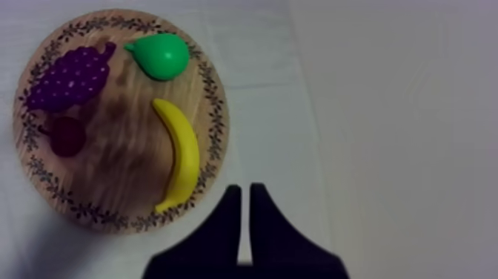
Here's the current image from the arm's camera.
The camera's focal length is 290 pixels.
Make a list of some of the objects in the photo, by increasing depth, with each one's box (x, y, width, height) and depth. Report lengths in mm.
purple grape bunch: [26, 42, 90, 71]; 274 mm
round wooden plate: [13, 10, 216, 223]; 325 mm
green toy pear: [124, 33, 66, 47]; 334 mm
yellow banana: [153, 99, 46, 114]; 348 mm

